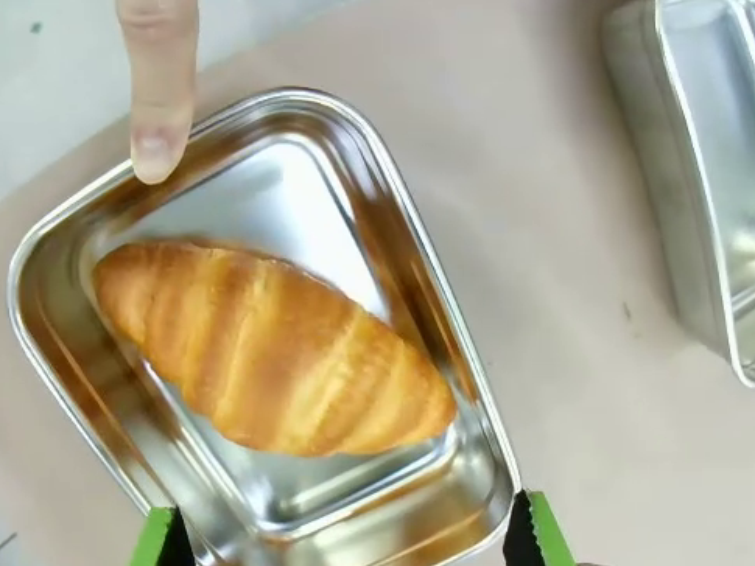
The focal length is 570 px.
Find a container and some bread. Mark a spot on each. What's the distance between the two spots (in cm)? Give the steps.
Container: pixel (288, 178), depth ≈ 20.4 cm
Bread: pixel (293, 372), depth ≈ 18.6 cm
Gap across the image ≈ 7.3 cm
Depth gap = 20.4 − 18.6 = 1.8 cm
Distance = √(gap across the image² + depth gap²) = √(7.3² + 1.8²) = 7.5 cm
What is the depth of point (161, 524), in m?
0.13
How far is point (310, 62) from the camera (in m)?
0.19
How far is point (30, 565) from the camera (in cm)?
134.9
